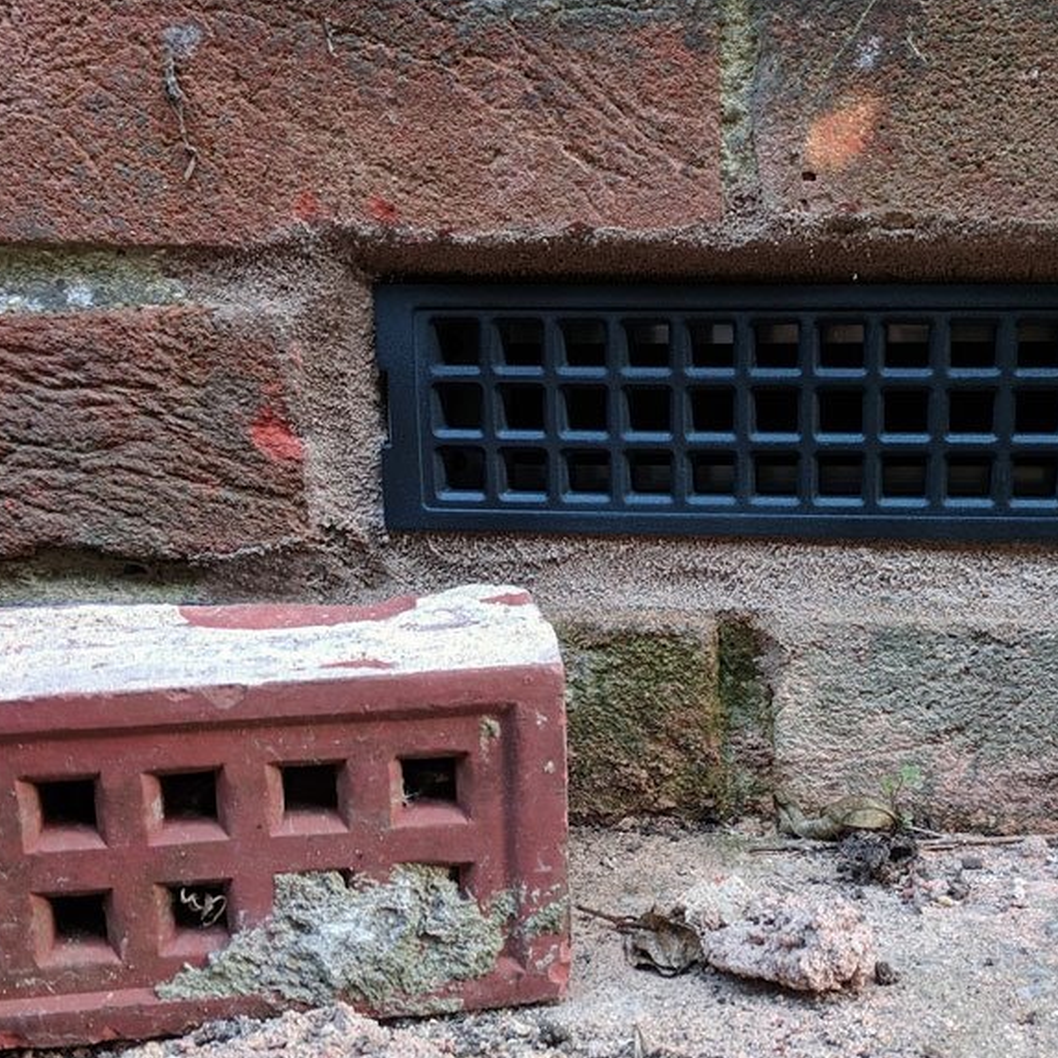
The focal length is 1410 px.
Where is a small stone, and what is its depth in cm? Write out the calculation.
Location: (796, 944)
Endpoints: (704, 940), (872, 946)
Span in the image = sqrt((872 - 704)^2 + (946 - 940)^2) = 168 px
Real span: about 3.8 cm
Distance from the camera = focal length * real span / span in the image = 1410 * 3.8 / 168 = 31.9 cm
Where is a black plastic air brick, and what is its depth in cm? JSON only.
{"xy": [789, 410], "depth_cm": 37.9}
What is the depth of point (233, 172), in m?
0.347
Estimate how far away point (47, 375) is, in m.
0.355
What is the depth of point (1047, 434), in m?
0.372
